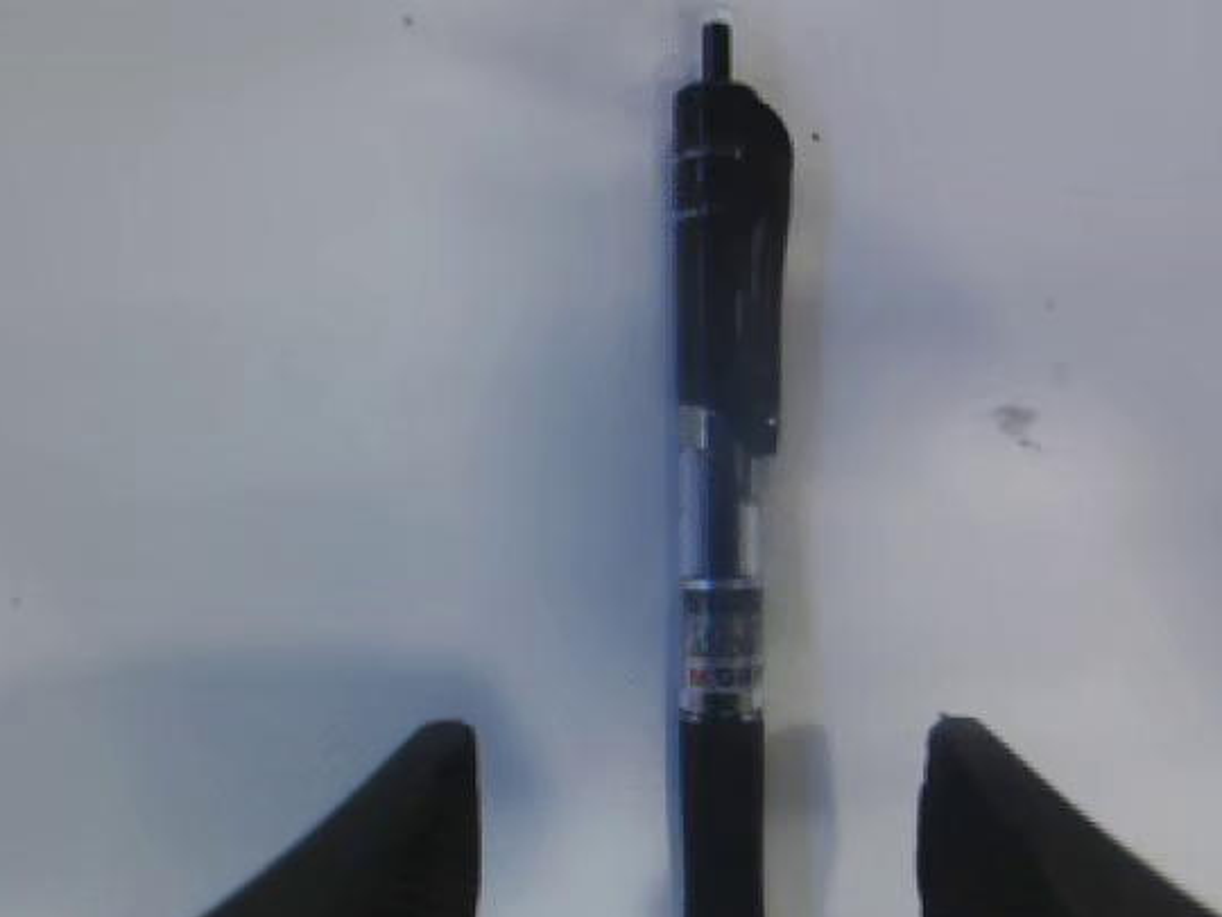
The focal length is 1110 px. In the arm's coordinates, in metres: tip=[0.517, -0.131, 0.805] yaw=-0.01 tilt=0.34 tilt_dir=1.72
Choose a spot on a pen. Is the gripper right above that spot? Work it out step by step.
Pen: pixel (725, 614)
Where the gripper would land: (708, 750)
Error right in the picture ≈ 0.002 m
Error up in the picture ≈ 0.017 m
Picture right, in the arm's axes = (cos(yaw), sin(yaw)) = (cos(-0.01), sin(-0.01)) = (1.000, -0.010)
Picture up, in the arm's axes = (-sin(yaw), cos(yaw)) = (0.010, 1.000)
Move = error right · picture right + error up · picture up = 0.002 · (1.000, -0.010) + 0.017 · (0.010, 1.000) = (0.002, 0.017) m
New position = tip + move = (0.517, -0.131) + (0.002, 0.017) = (0.519, -0.114) m
Length of the move = √(0.002² + 0.017²) = 0.017 m
Lined up (within 0.02 m)? 0.017 < 0.02, so yes
